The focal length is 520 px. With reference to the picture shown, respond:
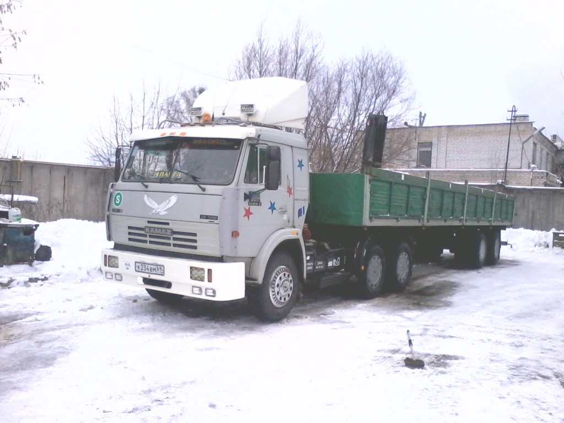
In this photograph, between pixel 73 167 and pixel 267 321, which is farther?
pixel 73 167

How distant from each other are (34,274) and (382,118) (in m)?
6.79

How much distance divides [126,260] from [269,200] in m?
2.09

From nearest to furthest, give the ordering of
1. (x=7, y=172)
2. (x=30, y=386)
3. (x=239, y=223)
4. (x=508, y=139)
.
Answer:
(x=30, y=386) → (x=239, y=223) → (x=7, y=172) → (x=508, y=139)

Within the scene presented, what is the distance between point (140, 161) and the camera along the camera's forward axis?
7.32m

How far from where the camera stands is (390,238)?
991cm

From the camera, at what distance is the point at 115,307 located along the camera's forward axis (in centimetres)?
782

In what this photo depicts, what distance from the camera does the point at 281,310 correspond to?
23.8ft

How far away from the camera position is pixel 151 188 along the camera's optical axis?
22.7 feet

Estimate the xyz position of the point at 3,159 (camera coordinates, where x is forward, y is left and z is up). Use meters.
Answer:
(16.08, 8.59, 1.61)

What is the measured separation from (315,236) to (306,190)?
1.13 m

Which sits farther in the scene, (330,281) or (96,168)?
(96,168)

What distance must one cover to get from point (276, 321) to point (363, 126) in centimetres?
1247

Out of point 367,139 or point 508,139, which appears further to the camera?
point 508,139

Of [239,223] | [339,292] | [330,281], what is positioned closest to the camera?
[239,223]

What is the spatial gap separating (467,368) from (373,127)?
4593 mm

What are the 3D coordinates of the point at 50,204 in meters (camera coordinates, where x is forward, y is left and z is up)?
(17.38, 7.71, 0.25)

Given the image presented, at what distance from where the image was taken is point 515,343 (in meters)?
6.65

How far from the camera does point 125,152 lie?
7719mm

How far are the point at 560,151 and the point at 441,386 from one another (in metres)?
30.1

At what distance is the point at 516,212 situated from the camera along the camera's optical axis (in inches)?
943

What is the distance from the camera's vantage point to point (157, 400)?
456 cm

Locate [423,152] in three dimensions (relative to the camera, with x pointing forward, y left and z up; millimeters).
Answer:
(34531, -9402, 3889)
